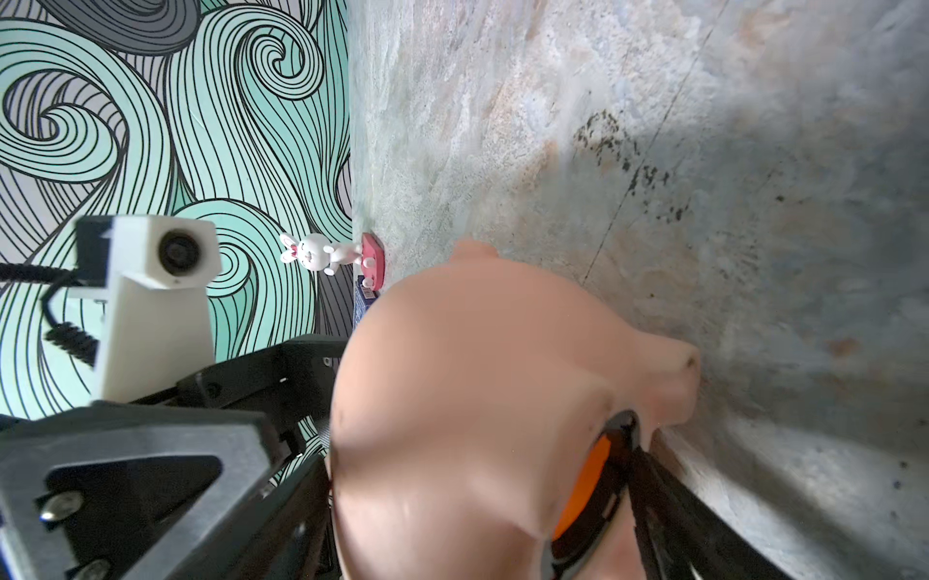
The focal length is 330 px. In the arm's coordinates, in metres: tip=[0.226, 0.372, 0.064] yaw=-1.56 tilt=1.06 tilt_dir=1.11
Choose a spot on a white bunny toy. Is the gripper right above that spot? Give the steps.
White bunny toy: pixel (307, 252)
Where the gripper would land: (613, 419)
Offset right in the image: about -0.363 m
Offset up in the image: about 0.072 m
Image right, in the arm's axes = (cos(yaw), sin(yaw)) = (cos(-1.56), sin(-1.56)) = (0.011, -1.000)
Image up, in the arm's axes = (-sin(yaw), cos(yaw)) = (1.000, 0.011)
Move = offset right * image right + offset up * image up = -0.363 * (0.011, -1.000) + 0.072 * (1.000, 0.011) = (0.068, 0.364) m
Goal = tip + move = (0.226, 0.372) + (0.068, 0.364) = (0.294, 0.736) m
Length of the move = sqrt(0.068^2 + 0.364^2) = 0.370 m
Lined up (within 0.02 m)? 0.370 >= 0.02, so no
